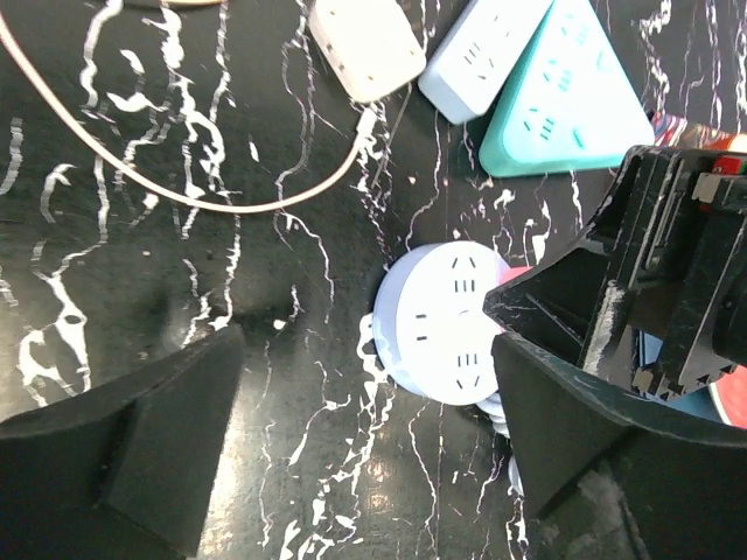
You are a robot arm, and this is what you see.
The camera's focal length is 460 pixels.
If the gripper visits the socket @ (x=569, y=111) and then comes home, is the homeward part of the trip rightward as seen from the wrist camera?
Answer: No.
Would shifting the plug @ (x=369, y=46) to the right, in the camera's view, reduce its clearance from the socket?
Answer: Yes.
